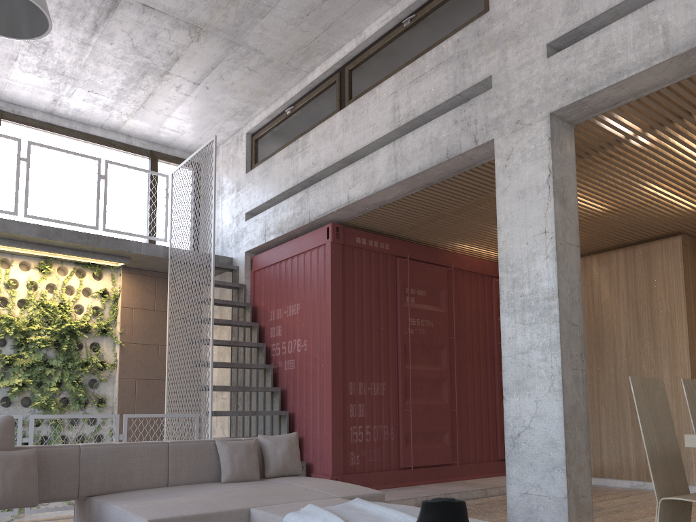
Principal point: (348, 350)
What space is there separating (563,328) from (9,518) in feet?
22.9

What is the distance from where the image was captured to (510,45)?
4.87m

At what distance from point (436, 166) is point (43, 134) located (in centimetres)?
576

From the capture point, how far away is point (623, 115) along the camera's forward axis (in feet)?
15.0

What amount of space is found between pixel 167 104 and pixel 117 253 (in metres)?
2.12

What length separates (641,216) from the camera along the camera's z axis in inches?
274

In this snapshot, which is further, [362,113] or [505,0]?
[362,113]

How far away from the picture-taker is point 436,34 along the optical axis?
18.7 feet

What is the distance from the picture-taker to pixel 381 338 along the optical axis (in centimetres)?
727

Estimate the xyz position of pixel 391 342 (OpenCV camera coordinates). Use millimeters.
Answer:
(533, -106, 7359)

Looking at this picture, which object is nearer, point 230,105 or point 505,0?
point 505,0

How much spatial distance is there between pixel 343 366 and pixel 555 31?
3.86 meters

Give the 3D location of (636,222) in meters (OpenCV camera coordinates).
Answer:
(3.48, -1.54, 7.18)

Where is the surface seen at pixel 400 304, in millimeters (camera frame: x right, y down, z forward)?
(659, -575, 7461)

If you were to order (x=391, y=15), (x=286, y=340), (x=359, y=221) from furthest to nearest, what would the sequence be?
(x=286, y=340), (x=359, y=221), (x=391, y=15)

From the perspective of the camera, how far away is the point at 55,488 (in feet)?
12.9

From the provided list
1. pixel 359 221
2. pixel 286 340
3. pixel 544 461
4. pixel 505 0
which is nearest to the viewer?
pixel 544 461

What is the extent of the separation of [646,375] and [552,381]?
13.4ft

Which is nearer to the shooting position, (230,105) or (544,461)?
(544,461)

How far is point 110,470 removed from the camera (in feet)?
13.6

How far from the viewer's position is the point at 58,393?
26.0 ft

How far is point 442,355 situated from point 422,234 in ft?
5.28

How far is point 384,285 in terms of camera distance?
7.37 m
